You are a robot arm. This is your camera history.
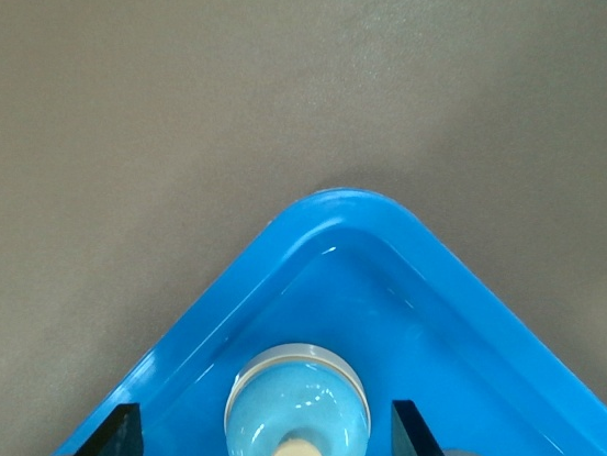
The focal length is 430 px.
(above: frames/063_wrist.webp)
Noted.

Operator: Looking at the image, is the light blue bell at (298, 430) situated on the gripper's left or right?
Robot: right
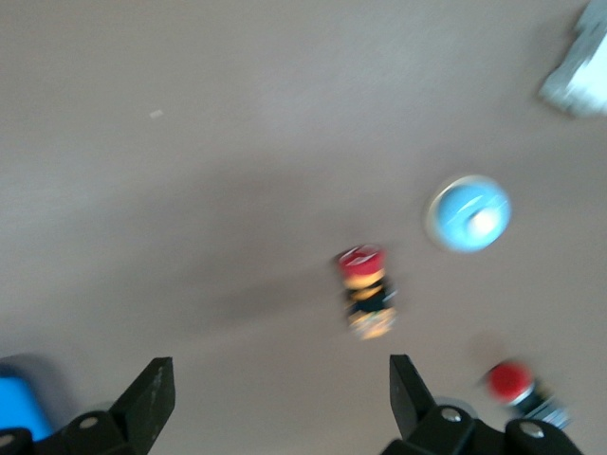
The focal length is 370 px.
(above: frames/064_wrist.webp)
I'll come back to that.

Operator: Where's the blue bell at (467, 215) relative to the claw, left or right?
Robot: right
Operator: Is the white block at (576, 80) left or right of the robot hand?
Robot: right
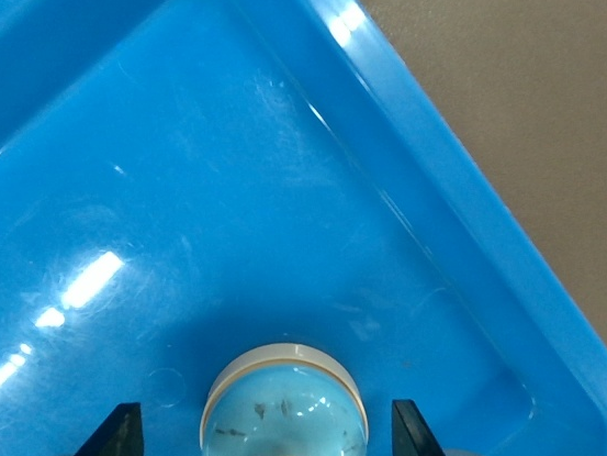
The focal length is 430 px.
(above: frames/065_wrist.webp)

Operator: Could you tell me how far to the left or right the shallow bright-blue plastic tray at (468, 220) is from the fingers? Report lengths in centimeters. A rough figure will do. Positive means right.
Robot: +7
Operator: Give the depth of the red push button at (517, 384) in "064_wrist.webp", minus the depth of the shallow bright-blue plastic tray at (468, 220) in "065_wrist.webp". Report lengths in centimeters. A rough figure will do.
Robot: 21
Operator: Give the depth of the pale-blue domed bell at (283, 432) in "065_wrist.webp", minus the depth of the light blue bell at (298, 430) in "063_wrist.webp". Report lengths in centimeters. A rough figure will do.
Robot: -2
